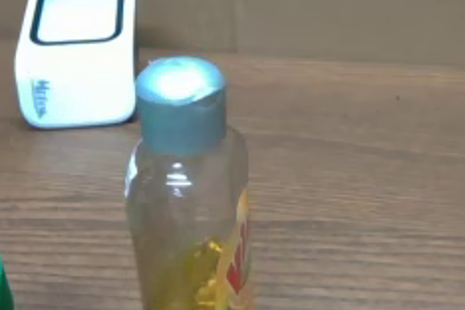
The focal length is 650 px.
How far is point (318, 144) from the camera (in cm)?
49.7
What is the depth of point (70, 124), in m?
0.51
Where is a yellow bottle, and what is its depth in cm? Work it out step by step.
Pixel: (189, 165)
Edge pixels: (136, 252), (249, 246)
Apparent size = sqrt((249 - 136)^2 + (252 - 246)^2) = 113 px
Actual size ≈ 4.2 cm
Depth = focal length * actual size / apparent size = 650 * 4.2 / 113 = 24.2 cm
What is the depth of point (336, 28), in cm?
63.0
